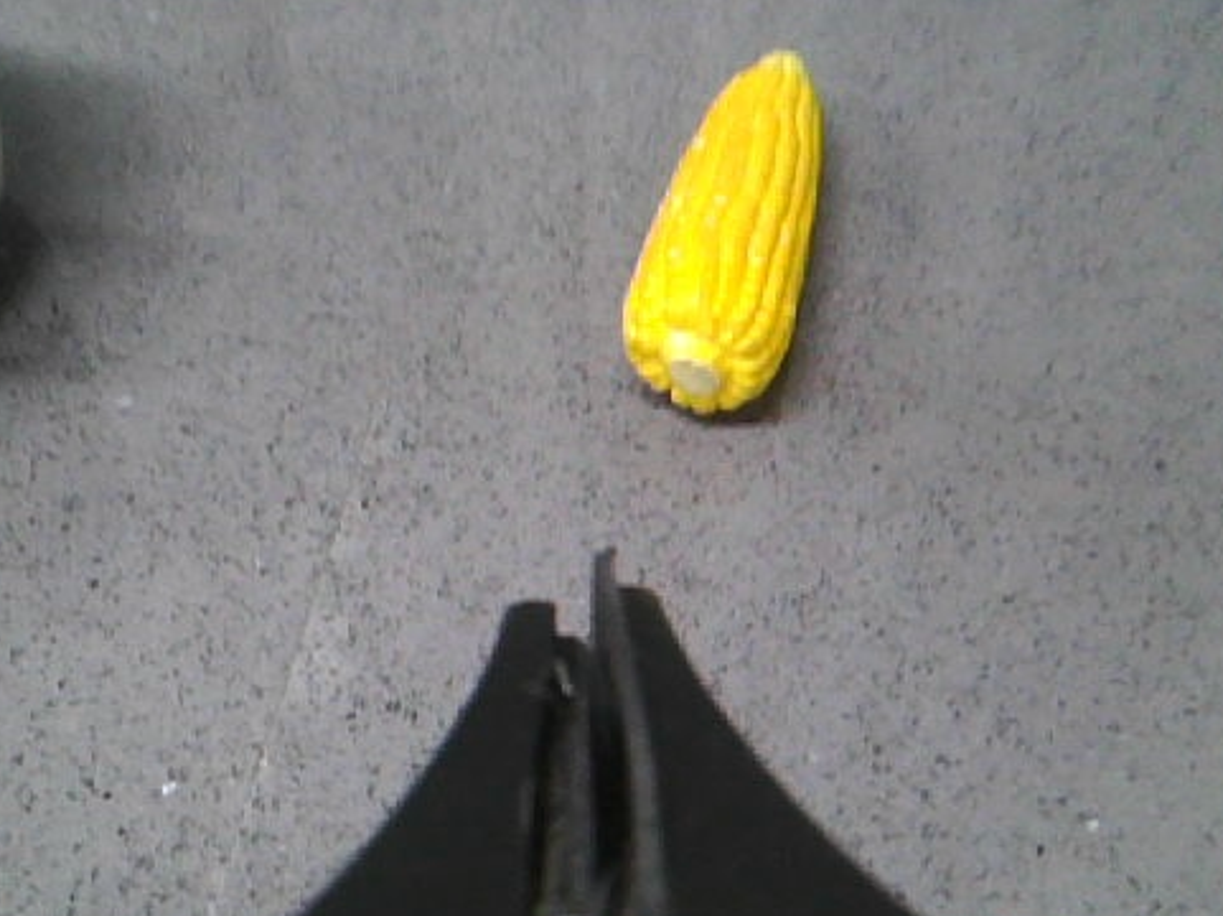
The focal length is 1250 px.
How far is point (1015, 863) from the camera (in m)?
0.293
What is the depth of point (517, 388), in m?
0.401
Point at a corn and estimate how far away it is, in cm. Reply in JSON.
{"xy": [718, 276], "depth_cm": 37.2}
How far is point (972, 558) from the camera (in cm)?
35.3
